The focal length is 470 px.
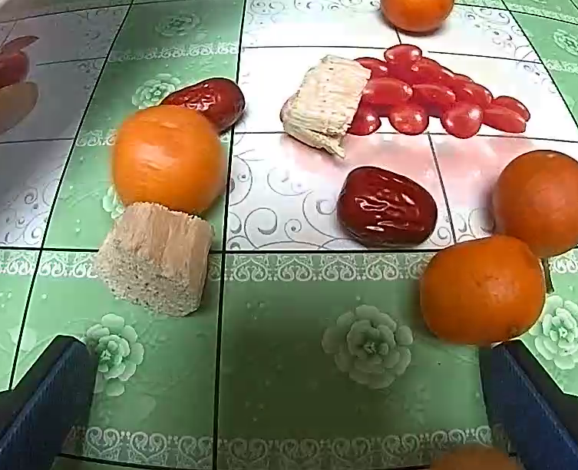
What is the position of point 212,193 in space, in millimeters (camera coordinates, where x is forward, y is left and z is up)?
(128, 21, 11)

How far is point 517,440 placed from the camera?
0.089 metres

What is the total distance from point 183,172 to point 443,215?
7.8 centimetres

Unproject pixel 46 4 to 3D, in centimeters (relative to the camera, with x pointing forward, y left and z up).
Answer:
(21.5, 13.5, 12.6)

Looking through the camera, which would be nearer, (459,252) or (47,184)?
(459,252)

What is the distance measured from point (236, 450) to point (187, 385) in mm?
20

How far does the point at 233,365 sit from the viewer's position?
11.5cm

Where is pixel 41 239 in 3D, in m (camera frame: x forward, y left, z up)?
(0.135, 0.078, -0.002)

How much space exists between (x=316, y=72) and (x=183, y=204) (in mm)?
56

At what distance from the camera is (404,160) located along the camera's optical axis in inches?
5.98

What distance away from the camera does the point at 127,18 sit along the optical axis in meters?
0.202

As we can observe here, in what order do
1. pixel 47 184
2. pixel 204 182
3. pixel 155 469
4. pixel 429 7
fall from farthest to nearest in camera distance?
pixel 429 7 → pixel 47 184 → pixel 204 182 → pixel 155 469

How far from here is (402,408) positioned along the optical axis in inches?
4.28

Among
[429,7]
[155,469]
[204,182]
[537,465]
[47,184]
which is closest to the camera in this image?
[537,465]

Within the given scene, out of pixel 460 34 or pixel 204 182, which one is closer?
pixel 204 182

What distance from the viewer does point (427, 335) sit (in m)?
0.119

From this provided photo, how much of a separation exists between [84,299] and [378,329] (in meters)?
0.081

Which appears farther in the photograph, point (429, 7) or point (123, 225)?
point (429, 7)

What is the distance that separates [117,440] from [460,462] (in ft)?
0.273

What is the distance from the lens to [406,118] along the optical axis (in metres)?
0.163

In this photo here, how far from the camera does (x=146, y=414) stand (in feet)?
0.352

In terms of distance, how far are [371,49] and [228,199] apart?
0.095 meters

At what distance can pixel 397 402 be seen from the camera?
110mm
